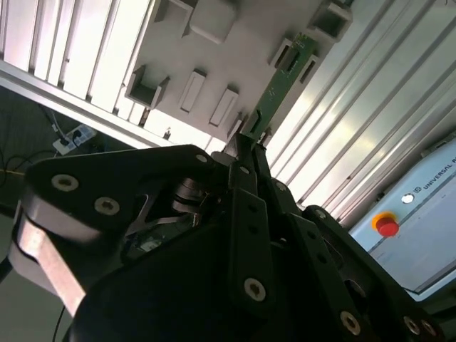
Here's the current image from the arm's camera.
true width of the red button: 0.030m
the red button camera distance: 0.409m
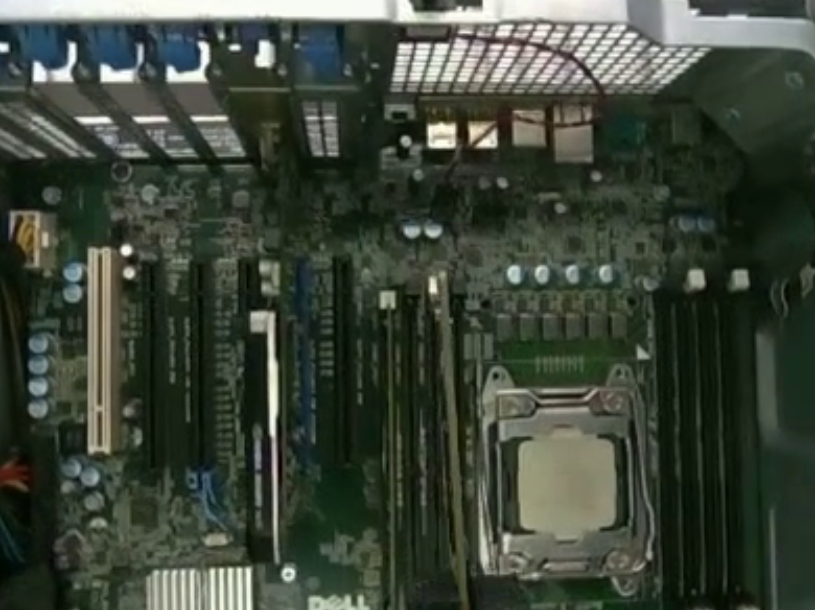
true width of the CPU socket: 0.072m
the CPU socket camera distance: 0.359m
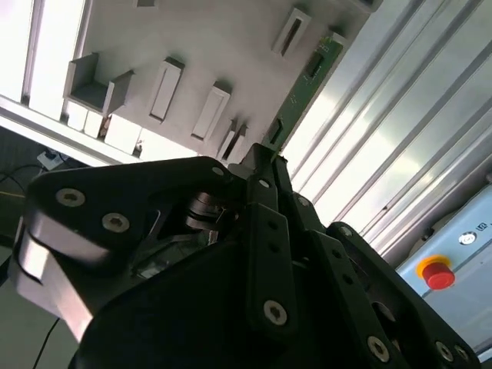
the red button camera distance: 0.321m
